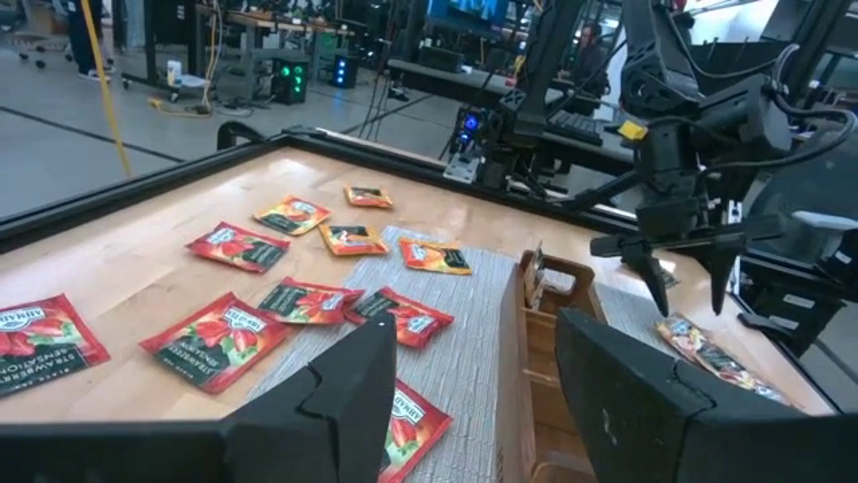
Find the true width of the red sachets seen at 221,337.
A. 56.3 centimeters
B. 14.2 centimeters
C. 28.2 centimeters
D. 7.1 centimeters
D
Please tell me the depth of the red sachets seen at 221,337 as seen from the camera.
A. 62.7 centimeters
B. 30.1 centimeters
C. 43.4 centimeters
B
